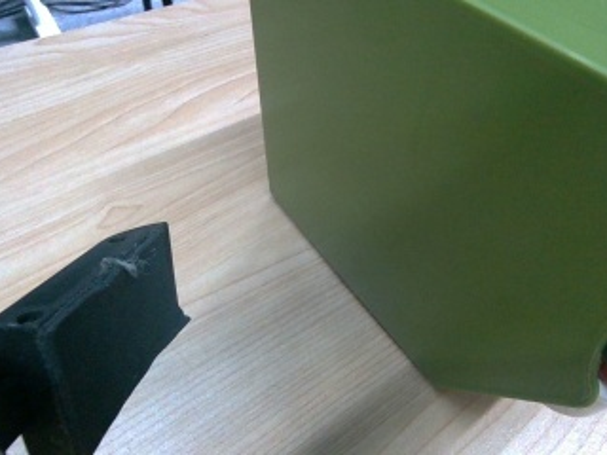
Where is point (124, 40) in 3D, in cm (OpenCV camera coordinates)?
(-12.6, -13.3, 30.2)

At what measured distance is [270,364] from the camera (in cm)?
16.1

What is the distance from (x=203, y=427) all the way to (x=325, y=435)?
0.043m

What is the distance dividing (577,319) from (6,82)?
0.328 metres

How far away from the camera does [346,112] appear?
118 millimetres

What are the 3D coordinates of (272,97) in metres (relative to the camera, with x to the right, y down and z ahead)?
(-0.011, -0.049, 0.156)

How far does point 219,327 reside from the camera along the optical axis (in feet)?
0.560

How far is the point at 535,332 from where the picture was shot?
89mm

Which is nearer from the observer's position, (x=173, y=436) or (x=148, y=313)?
(x=148, y=313)

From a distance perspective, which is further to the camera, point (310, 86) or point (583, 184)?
point (310, 86)

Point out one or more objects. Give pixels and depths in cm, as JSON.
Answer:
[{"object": "green side wall", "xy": [465, 190], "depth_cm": 9.1}]

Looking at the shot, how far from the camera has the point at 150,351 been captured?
0.082 meters

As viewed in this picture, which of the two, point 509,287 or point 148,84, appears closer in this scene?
point 509,287

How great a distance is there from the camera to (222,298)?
0.584 feet

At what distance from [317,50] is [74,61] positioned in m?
0.238

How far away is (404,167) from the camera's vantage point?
0.106 metres

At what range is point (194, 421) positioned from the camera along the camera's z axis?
149mm

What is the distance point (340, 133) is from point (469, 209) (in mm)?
50
